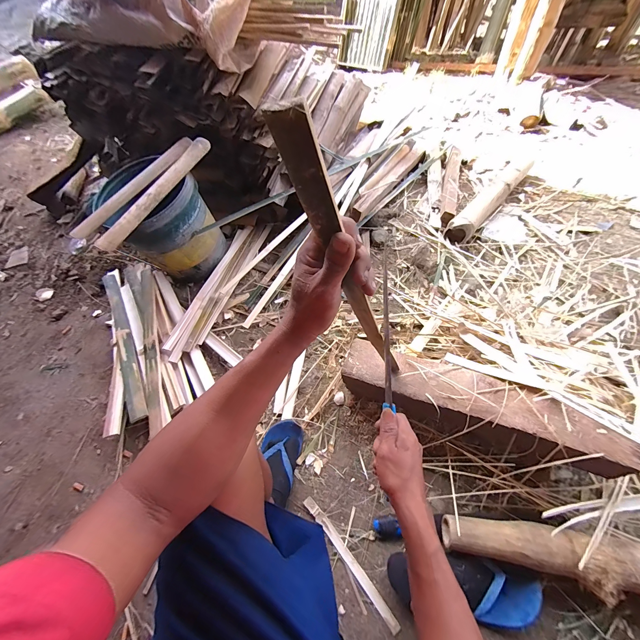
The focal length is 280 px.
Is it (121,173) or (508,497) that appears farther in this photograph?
(121,173)

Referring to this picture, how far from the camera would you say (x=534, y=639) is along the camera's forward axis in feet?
1.808

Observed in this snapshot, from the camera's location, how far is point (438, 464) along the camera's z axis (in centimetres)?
69.1

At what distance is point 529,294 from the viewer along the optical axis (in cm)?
83.9

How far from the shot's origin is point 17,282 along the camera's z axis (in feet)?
3.643

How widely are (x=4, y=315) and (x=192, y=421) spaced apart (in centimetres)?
129.9

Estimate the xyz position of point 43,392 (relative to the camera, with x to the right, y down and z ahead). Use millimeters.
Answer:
(-827, 217, 844)

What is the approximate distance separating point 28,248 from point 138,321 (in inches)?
30.53

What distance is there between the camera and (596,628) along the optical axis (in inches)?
21.76

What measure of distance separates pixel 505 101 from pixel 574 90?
433 mm

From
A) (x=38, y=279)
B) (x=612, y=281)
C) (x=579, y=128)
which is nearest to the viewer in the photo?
(x=612, y=281)

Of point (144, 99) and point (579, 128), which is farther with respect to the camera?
point (579, 128)

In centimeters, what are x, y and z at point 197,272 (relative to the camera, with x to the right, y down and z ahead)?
(-44.9, -17.2, 103.0)

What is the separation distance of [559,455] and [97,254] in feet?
5.379

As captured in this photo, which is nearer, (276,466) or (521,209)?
(276,466)

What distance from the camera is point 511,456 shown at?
60.5 centimetres

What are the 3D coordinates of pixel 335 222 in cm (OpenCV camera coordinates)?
(1.3, -7.8, 22.6)

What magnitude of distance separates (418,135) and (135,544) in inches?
72.18

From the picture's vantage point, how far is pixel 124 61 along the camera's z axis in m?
0.970

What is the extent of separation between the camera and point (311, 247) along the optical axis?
0.871 feet

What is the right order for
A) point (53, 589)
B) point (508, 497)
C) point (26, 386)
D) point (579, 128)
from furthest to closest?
point (579, 128)
point (26, 386)
point (508, 497)
point (53, 589)

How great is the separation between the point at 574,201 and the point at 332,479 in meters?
1.499

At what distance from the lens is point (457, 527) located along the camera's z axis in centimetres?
57.5
